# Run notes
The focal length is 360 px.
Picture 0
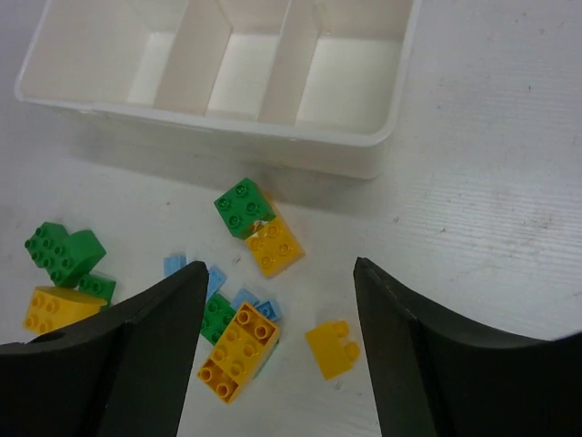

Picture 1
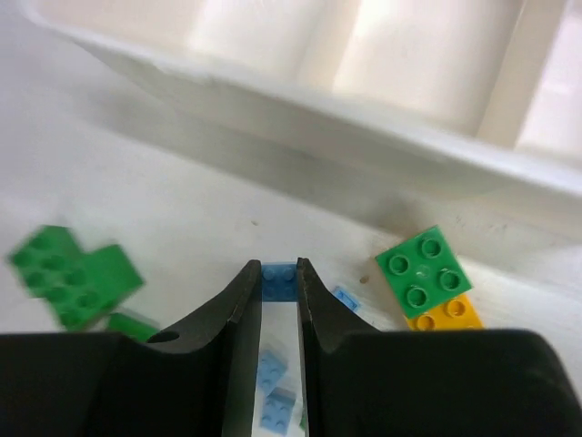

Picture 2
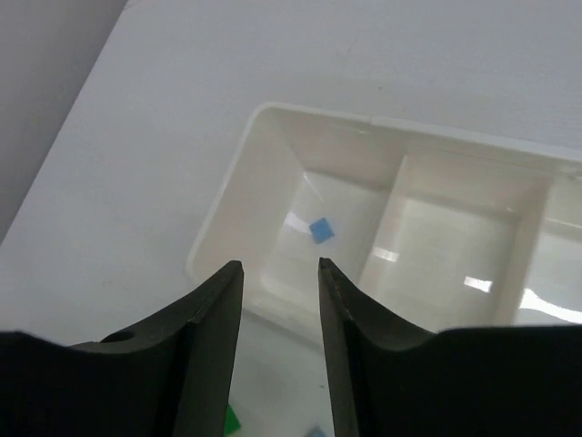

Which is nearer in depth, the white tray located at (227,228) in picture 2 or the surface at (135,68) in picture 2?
The white tray located at (227,228) in picture 2, I think.
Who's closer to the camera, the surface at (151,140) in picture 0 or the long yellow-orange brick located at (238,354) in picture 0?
That would be the long yellow-orange brick located at (238,354) in picture 0.
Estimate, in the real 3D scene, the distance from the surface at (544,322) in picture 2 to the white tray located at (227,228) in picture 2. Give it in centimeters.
Just about 22.9 centimetres.
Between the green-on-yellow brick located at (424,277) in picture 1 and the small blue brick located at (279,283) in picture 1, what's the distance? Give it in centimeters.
About 6.5 centimetres apart.
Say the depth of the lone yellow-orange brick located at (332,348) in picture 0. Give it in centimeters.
Maybe 22.9 centimetres.
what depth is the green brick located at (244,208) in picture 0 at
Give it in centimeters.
The green brick located at (244,208) in picture 0 sits about 25.4 centimetres away.
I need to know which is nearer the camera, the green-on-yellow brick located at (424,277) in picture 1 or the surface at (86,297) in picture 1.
I'd say the green-on-yellow brick located at (424,277) in picture 1.
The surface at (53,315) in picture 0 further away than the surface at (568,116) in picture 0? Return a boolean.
true
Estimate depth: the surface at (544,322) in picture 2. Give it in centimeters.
Somewhere near 24.1 centimetres.
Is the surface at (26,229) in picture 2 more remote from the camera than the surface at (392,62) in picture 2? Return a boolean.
true
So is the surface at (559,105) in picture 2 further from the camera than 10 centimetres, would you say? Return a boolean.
true
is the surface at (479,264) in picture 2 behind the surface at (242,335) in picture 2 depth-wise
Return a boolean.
false
